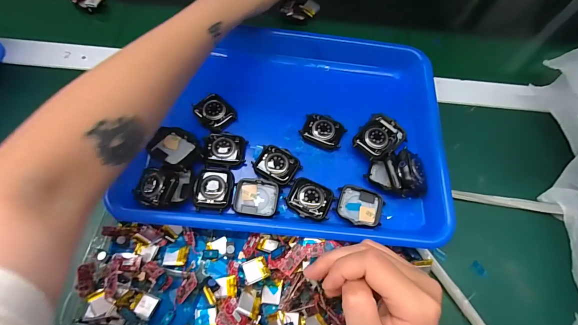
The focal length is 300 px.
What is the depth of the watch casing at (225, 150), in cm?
31.2
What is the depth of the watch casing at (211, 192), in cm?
29.6
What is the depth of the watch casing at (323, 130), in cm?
32.7
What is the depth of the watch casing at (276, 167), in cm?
30.9
